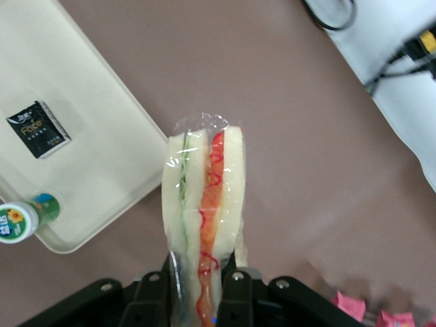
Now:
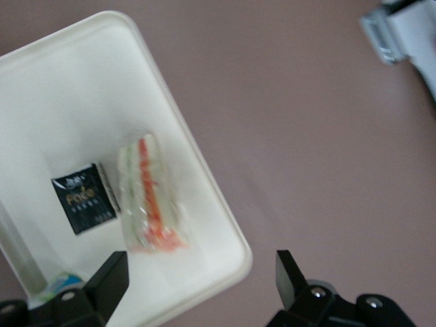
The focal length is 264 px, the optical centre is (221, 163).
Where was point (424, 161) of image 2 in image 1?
[310, 61]
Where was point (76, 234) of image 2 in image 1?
[37, 158]
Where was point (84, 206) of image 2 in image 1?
[37, 134]
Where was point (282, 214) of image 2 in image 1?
[199, 121]
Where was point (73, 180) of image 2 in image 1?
[23, 115]
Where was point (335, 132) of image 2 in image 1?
[231, 48]
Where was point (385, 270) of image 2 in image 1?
[291, 154]
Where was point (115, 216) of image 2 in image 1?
[64, 140]
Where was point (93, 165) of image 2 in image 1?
[36, 102]
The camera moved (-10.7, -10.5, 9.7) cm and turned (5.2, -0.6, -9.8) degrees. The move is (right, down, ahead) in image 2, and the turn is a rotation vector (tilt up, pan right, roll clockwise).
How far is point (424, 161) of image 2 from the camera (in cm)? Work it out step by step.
Match in image 1: (310, 61)
Lens distortion: small
With the camera's turn undone = (310, 61) rotated by (-5.2, 0.6, 9.8) degrees = (324, 103)
Disparity in x = 324 - 424 = -100 px
Pixels from centre = 324 - 221 = 103 px
Depth = (focal length * move right - pixels from centre * move ahead) / disparity = (264 * (-10.7) - 103 * 9.7) / (-100) = (-2824.8 - 999.1) / (-100) = -3823.9 / (-100) = 38.2 cm
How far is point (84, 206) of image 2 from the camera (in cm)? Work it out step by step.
Match in image 1: (37, 134)
Lens distortion: small
With the camera's turn undone = (37, 134) rotated by (-5.2, 0.6, 9.8) degrees = (48, 128)
Disparity in y = 128 - 206 = -78 px
Pixels from centre = 128 - 163 = -35 px
Depth = (focal length * move down - pixels from centre * move ahead) / disparity = (264 * (-10.5) - (-35) * 9.7) / (-78) = (-2772 - (-339.5)) / (-78) = -2432.5 / (-78) = 31.2 cm
